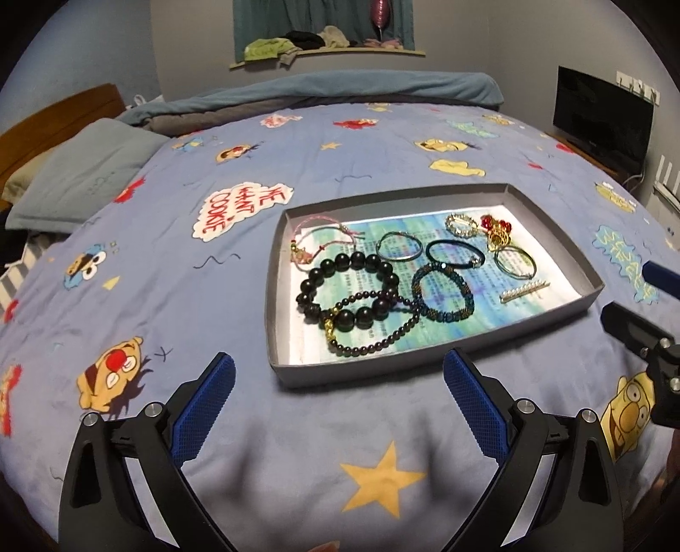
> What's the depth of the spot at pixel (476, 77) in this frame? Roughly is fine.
82 centimetres
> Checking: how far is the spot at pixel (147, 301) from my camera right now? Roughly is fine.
24 centimetres
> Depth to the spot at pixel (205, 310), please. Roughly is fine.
23 centimetres
